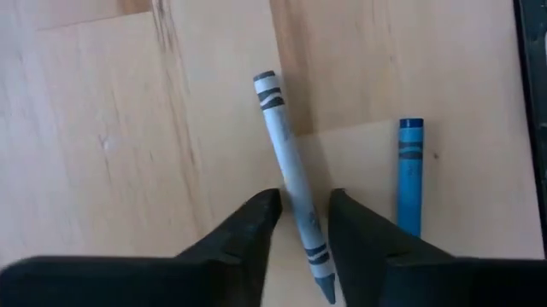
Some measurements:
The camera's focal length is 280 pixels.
Operator: Sharing only one half of the picture, left or right, which half would mostly leave out the blue crayon seen at (x=410, y=174)?
Robot: Left.
Operator: To make space for a caption beside the blue crayon seen at (x=410, y=174), away from the grey crayon seen at (x=289, y=166), should the image be padded on the left or right edge?
Robot: Right.
